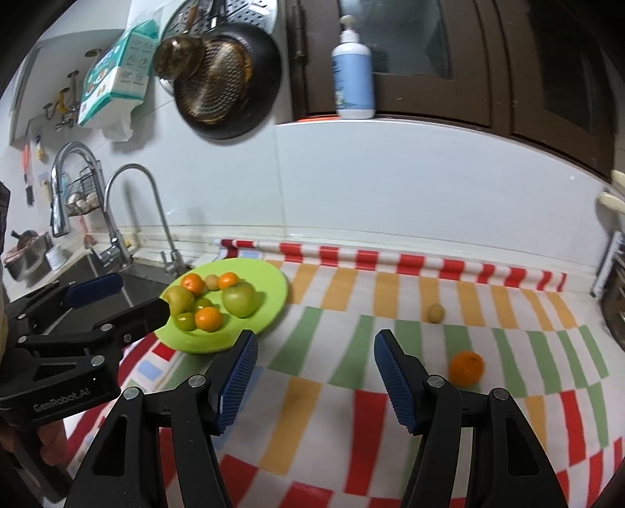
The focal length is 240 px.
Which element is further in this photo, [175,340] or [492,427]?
[175,340]

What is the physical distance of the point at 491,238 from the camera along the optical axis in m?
0.336

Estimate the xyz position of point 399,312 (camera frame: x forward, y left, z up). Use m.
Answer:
(0.322, -0.117, -0.062)

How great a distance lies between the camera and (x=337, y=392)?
0.229 m

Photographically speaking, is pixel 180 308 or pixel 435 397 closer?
pixel 435 397

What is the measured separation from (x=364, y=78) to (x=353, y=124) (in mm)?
82

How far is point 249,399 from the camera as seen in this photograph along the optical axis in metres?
0.223

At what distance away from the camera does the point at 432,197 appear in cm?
33.9

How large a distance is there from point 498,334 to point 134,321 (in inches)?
15.63

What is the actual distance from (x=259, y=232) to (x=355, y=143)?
251 mm

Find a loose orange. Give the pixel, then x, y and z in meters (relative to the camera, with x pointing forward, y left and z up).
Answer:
(465, 368), at (0.201, -0.157, -0.104)

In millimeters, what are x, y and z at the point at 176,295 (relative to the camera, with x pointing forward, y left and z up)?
(307, 203, -38)

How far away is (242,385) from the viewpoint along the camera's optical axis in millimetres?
87

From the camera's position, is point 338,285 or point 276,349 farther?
point 338,285

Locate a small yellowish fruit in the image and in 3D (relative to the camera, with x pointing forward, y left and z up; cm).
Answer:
(435,313), at (29.1, -16.0, -6.0)

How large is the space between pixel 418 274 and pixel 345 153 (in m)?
0.236

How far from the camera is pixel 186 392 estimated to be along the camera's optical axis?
6.5 centimetres

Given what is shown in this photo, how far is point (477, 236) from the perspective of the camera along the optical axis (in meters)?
0.344

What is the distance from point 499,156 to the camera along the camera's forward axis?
0.262 m
